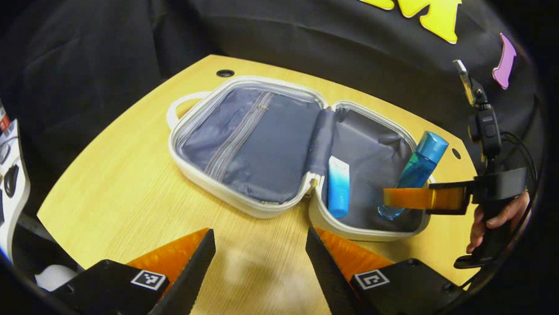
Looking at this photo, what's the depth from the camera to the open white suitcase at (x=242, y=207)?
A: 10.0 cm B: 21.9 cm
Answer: B
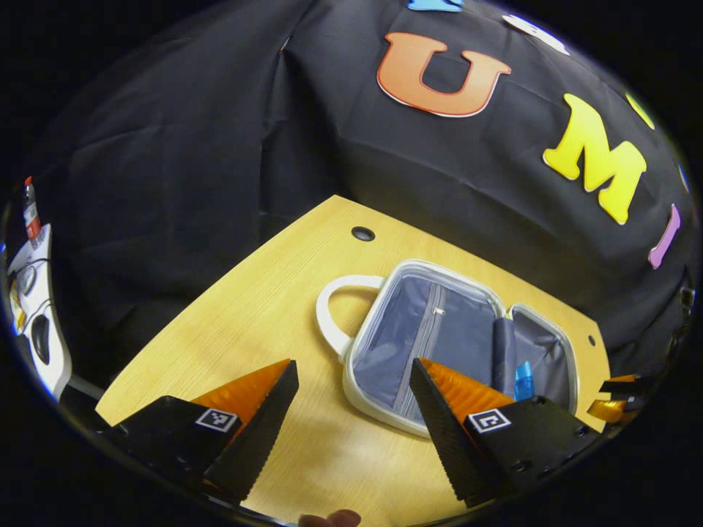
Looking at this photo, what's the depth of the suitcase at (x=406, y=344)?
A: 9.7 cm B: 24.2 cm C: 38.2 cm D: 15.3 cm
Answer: B
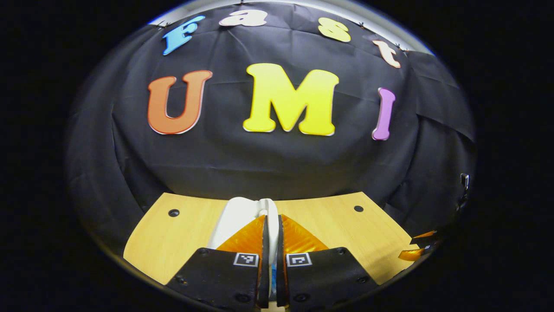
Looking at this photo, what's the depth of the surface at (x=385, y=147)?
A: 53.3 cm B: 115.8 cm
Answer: A
